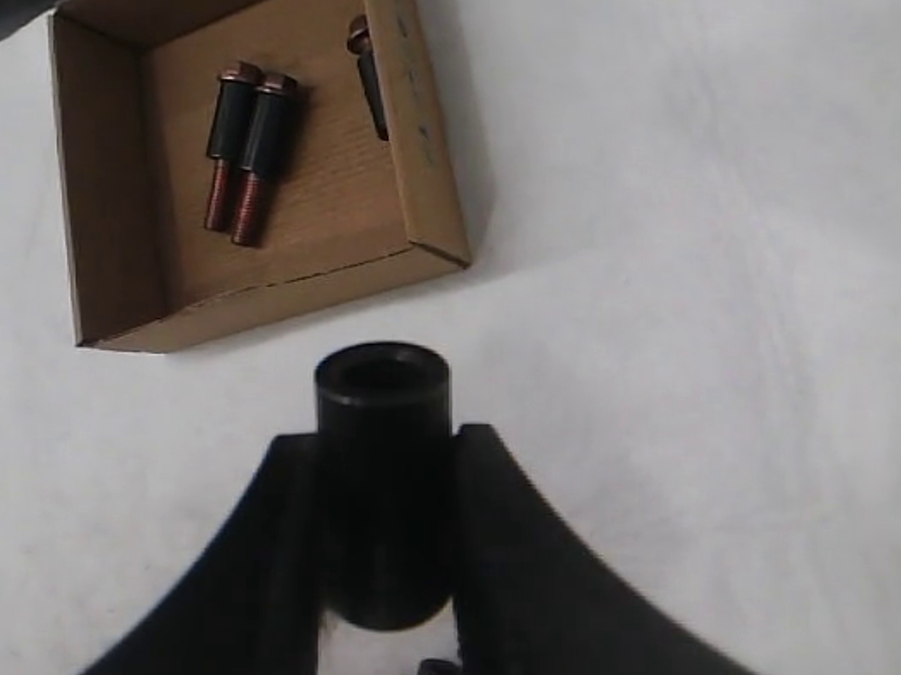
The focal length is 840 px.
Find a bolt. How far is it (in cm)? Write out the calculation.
Position in the image: (234, 110)
Edge pixels: (205, 227), (243, 63)
Size in the image = √((243 - 205)² + (227 - 63)²) = 168 px
Real size ≈ 6.9 cm
Depth = focal length × real size / size in the image = 840 × 6.9 / 168 = 34.5 cm
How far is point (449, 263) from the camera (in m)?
0.298
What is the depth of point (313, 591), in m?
0.096
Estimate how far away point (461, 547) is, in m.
0.094
